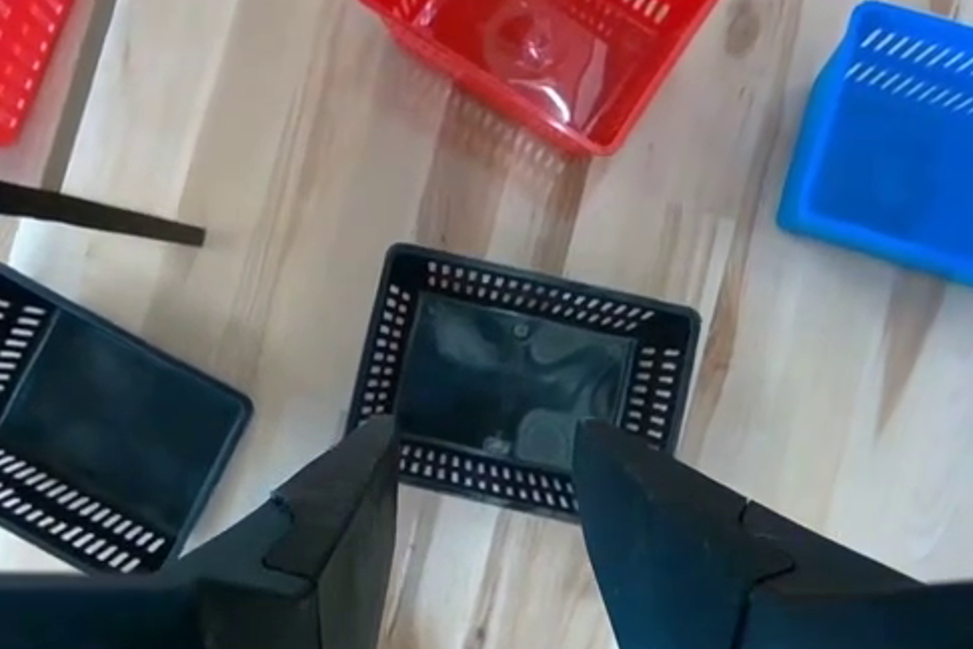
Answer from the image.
Would you say the black basket at column 511, row 353 or the blue basket at column 929, row 183 is closer to the gripper's fingertips?
Options: the black basket | the blue basket
the black basket

The red basket at column 561, row 41: which way does the blue basket at column 929, row 183 have to move to get there, right or left?
Options: right | left
left

To reach the black basket at column 511, row 353, which vertical direction in the picture must the red basket at column 561, row 41 travel?
Options: up | down
down

